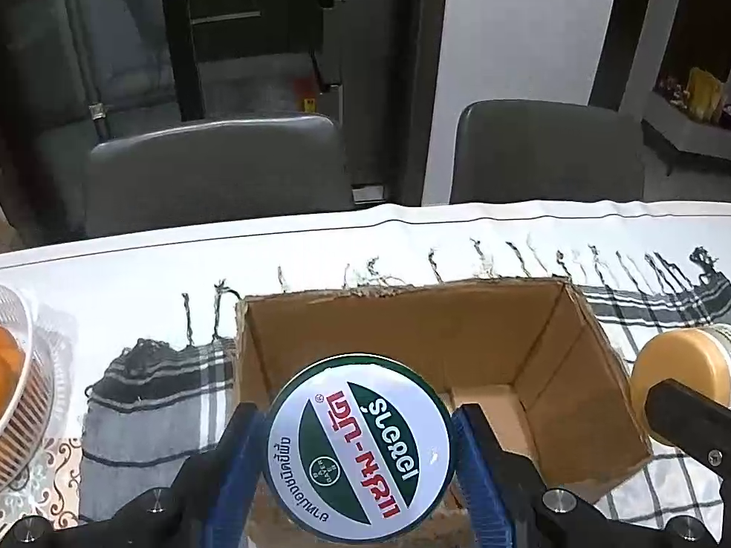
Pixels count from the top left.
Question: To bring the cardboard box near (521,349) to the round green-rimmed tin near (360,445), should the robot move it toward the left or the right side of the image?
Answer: left

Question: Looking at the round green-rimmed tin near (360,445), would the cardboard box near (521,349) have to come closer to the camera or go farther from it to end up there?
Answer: closer

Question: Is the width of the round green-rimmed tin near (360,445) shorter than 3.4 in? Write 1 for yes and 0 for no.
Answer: 1

